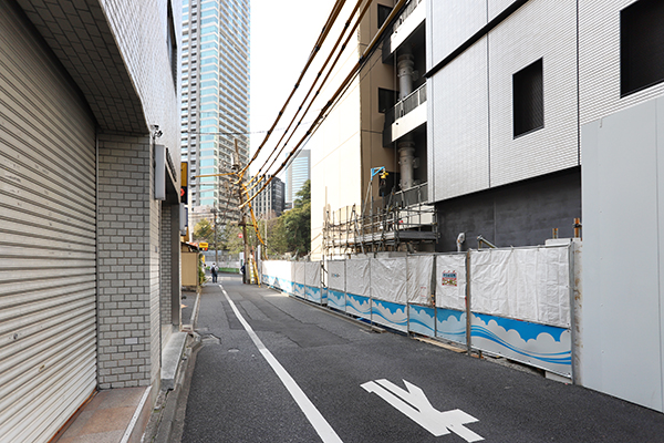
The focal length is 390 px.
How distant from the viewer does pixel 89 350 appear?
4621mm

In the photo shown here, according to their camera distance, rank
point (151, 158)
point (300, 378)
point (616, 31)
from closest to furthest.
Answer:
point (151, 158) < point (300, 378) < point (616, 31)

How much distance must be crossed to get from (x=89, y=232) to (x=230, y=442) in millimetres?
3001

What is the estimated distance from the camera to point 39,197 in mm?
3330

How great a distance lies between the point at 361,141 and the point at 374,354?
15.3 meters

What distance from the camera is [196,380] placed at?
22.2 feet

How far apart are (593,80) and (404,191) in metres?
9.87

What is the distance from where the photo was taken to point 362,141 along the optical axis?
21781mm

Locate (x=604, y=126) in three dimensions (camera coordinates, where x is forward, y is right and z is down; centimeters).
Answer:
(623, 437, -152)

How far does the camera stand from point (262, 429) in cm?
470

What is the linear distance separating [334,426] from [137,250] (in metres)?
3.39

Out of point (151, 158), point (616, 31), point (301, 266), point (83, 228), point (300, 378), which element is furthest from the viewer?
point (301, 266)

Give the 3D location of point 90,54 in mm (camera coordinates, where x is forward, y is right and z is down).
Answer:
(3387, -2108, -1452)

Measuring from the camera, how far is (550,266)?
6.70 metres

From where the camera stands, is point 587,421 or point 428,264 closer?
point 587,421

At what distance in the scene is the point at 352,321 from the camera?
522 inches

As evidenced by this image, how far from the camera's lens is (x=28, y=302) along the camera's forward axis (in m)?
3.11

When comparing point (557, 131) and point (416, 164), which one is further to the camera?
point (416, 164)

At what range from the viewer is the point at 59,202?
12.3 ft

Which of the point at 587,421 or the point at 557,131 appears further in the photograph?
the point at 557,131

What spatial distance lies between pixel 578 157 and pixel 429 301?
488 cm

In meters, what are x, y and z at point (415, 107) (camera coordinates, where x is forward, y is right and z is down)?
(19.06, 4.10, -5.57)

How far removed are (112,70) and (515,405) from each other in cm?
630
